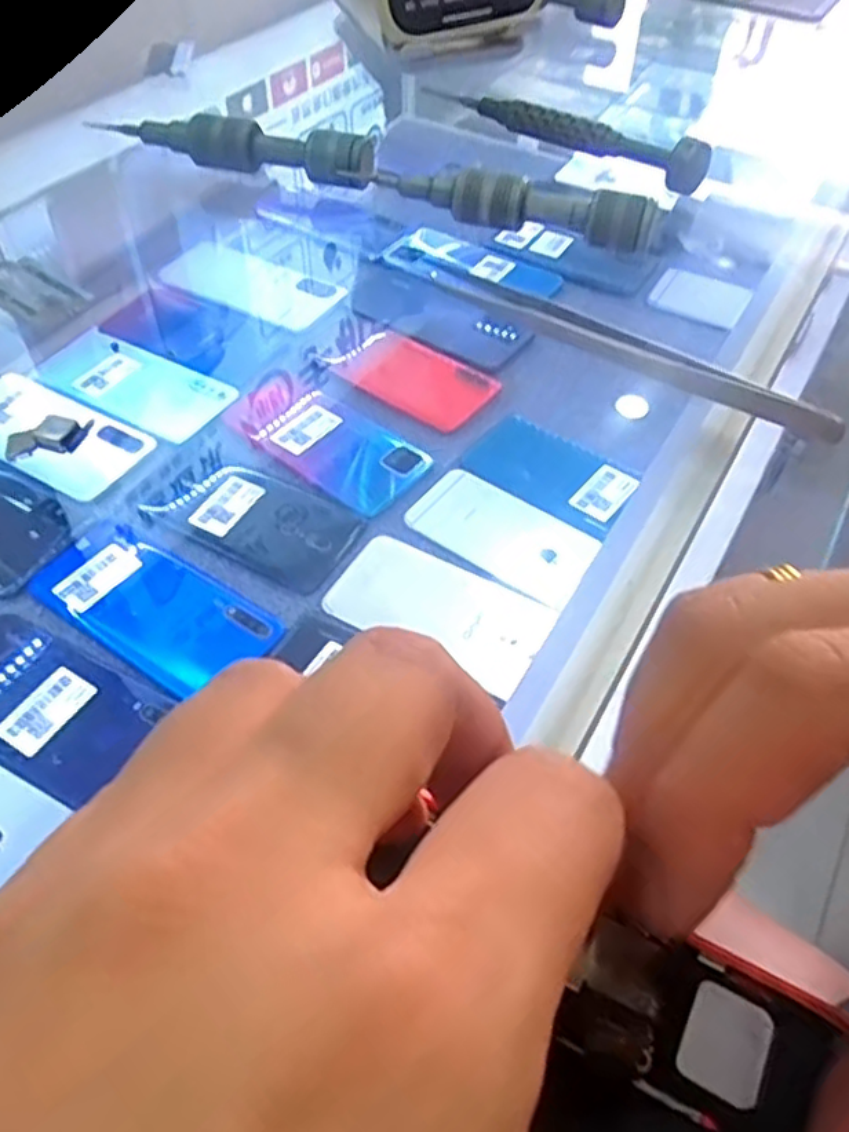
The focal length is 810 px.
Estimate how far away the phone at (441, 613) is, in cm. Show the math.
Edges: (346, 566), (532, 658)
Real span parallel to the image plane ≈ 12.9 cm
Apparent span = sqrt((532 - 346)^2 + (658 - 566)^2) = 208 px
Depth = focal length * real span / apparent span = 810 * 12.9 / 208 = 50.2 cm
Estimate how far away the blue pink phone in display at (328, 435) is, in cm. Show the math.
Edges: (242, 397), (404, 494)
Real span parallel to the image plane ≈ 14.1 cm
Apparent span = sqrt((404 - 242)^2 + (494 - 397)^2) = 189 px
Depth = focal length * real span / apparent span = 810 * 14.1 / 189 = 60.4 cm
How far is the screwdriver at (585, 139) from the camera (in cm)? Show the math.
Edges: (424, 90), (711, 155)
Real span parallel to the image plane ≈ 11.3 cm
Apparent span = sqrt((711 - 424)^2 + (155 - 90)^2) = 294 px
Depth = focal length * real span / apparent span = 810 * 11.3 / 294 = 31.1 cm
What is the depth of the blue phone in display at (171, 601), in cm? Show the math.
Edges: (80, 539), (256, 657)
Real span parallel to the image plane ≈ 13.5 cm
Apparent span = sqrt((256 - 80)^2 + (657 - 539)^2) = 212 px
Depth = focal length * real span / apparent span = 810 * 13.5 / 212 = 51.6 cm
